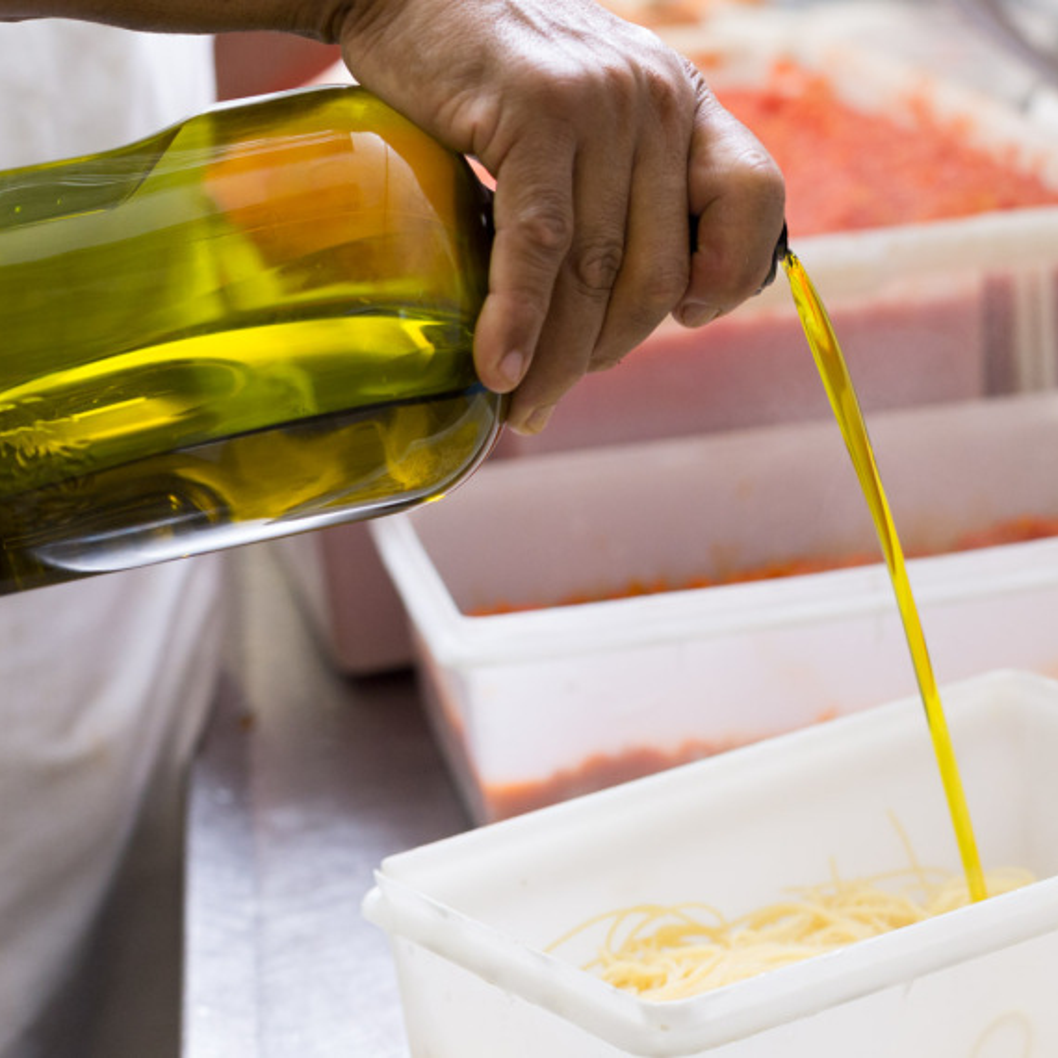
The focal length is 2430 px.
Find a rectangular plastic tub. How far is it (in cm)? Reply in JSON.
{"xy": [812, 622], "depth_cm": 78.6}
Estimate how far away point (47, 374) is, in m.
0.600
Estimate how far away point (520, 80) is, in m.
0.572
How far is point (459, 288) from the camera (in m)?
0.599
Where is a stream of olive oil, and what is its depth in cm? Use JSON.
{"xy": [891, 554], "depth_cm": 68.1}
